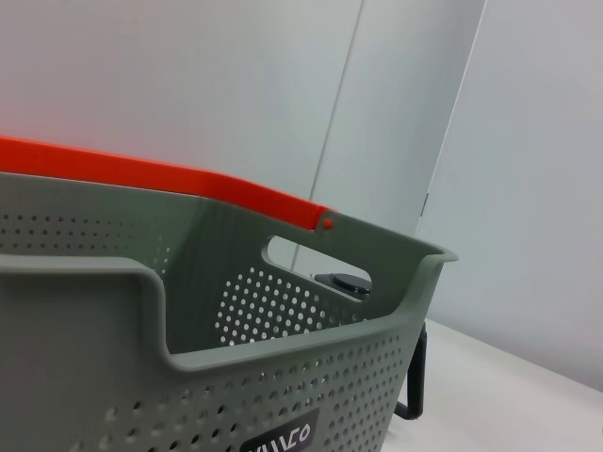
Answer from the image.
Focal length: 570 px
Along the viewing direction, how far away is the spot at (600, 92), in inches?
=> 34.5
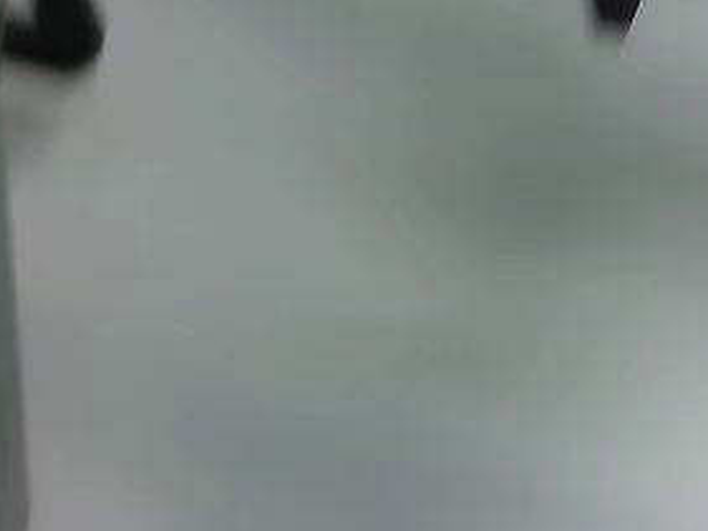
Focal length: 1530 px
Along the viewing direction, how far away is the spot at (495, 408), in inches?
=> 16.8
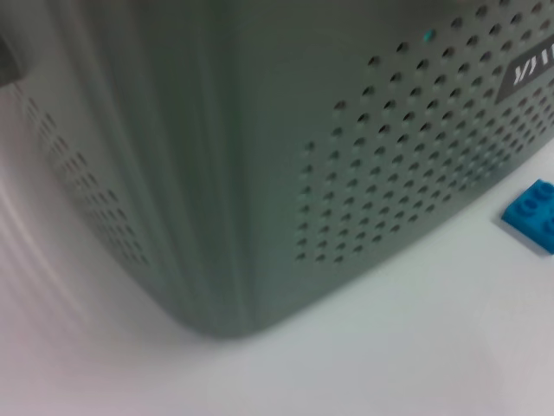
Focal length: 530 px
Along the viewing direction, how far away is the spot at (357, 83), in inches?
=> 5.6
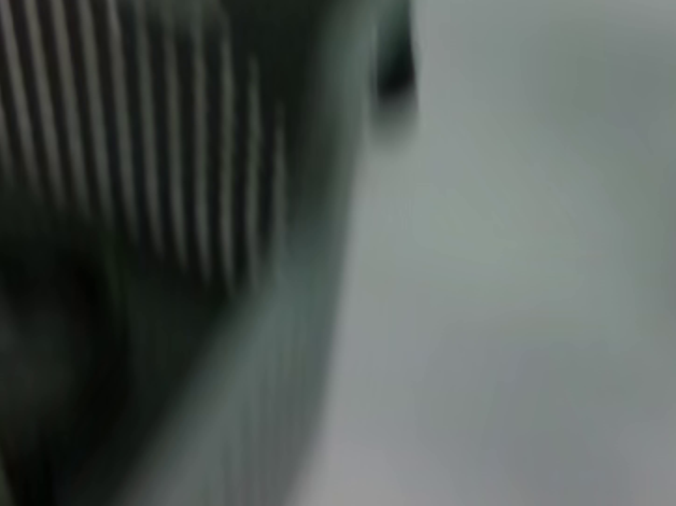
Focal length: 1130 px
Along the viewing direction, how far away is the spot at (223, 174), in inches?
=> 14.8
